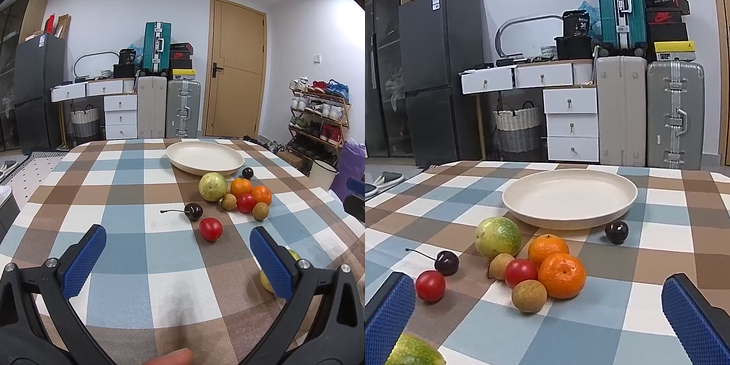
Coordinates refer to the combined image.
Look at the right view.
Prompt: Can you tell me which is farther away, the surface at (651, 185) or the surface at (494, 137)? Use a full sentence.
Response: Between the surface at (651, 185) and the surface at (494, 137), the more distant from the lens is the surface at (494, 137).

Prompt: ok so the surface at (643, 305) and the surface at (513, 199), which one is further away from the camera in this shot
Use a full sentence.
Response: In this photo, of the surface at (643, 305) and the surface at (513, 199), the more distant one is the surface at (513, 199).

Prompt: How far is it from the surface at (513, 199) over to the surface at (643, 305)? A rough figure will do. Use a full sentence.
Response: From the surface at (513, 199) to the surface at (643, 305) it is 26 cm.

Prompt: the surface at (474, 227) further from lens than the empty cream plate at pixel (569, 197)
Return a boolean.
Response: false

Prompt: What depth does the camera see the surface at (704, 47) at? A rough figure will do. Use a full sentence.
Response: Relative to the camera, the surface at (704, 47) sits at a depth of 189 cm.

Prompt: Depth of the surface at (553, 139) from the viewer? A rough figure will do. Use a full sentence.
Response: From the lens, the surface at (553, 139) is about 200 cm away.

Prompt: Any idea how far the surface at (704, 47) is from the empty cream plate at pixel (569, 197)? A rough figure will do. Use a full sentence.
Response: The surface at (704, 47) and the empty cream plate at pixel (569, 197) sit about 212 cm from each other.

